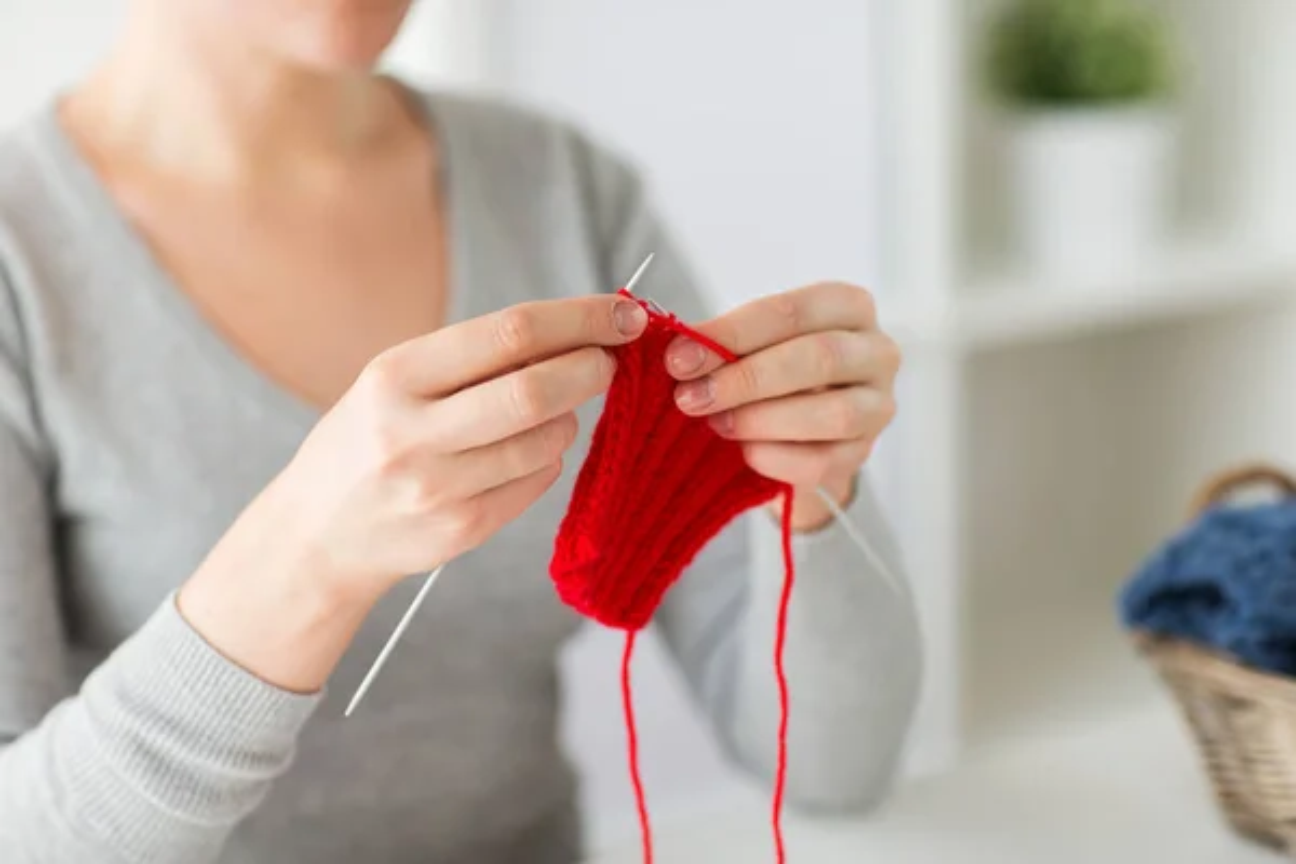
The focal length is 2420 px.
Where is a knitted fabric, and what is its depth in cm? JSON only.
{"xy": [646, 491], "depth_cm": 86.6}
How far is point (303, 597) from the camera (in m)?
0.844
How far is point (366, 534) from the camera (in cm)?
82.1
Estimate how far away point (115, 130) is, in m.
1.004
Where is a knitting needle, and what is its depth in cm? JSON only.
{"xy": [435, 573], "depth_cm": 81.0}
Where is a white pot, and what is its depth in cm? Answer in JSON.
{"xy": [1091, 186], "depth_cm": 158.7}
